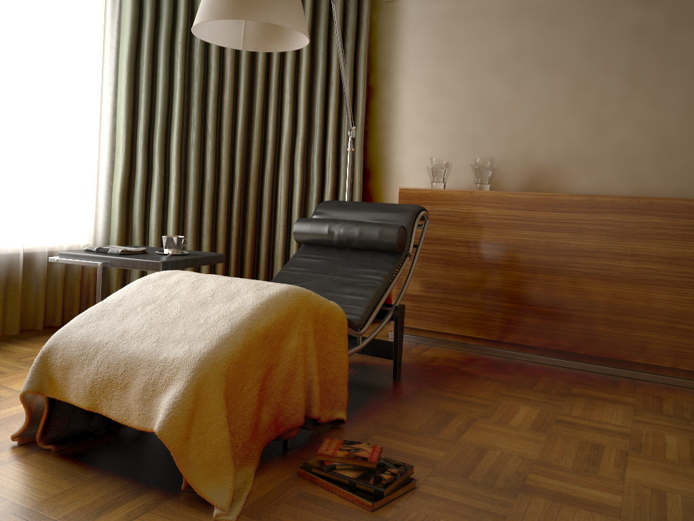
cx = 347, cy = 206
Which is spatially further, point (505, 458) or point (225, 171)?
point (225, 171)

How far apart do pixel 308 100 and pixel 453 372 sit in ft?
6.35

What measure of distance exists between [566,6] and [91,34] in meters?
2.74

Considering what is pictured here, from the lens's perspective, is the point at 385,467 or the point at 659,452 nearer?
the point at 385,467

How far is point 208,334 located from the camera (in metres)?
1.66

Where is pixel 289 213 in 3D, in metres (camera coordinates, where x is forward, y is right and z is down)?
(3.88, -0.38, 0.04)

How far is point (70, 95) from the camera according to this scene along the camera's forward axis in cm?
322

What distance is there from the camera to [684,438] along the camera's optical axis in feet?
7.16

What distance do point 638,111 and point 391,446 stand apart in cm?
242

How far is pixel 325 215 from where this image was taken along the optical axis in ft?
10.1

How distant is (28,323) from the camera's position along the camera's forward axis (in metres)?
3.12

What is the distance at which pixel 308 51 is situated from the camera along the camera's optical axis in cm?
378

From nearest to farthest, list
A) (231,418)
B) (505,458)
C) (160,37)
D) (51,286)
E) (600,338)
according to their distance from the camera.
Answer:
(231,418) < (505,458) < (600,338) < (51,286) < (160,37)

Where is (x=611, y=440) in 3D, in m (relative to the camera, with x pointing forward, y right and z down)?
(2.13, 0.94, 0.83)

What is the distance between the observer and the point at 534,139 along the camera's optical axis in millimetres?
3609

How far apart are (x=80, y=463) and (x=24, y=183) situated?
1766 millimetres

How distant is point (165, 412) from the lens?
148 cm

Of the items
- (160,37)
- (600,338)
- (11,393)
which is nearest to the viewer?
(11,393)

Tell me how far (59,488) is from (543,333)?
7.80 feet

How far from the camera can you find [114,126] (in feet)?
11.6

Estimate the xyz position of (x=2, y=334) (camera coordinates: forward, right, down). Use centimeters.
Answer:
(295, -170, 63)

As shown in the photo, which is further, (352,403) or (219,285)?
(352,403)

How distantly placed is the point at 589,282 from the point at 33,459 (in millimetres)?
2533
